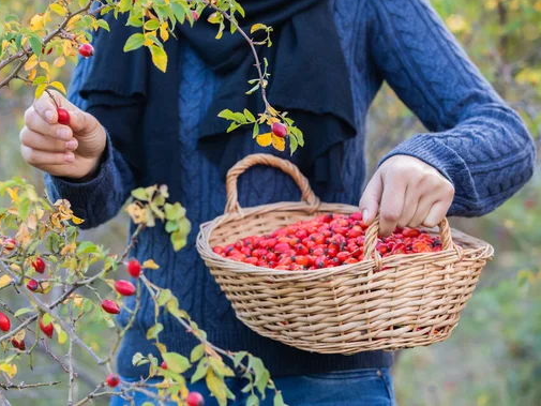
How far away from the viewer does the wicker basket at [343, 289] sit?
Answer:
120.4 cm
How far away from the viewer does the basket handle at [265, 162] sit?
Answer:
145.0 cm
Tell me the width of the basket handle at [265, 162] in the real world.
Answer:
10.0 cm
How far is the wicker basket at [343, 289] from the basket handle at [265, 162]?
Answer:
29.1 cm
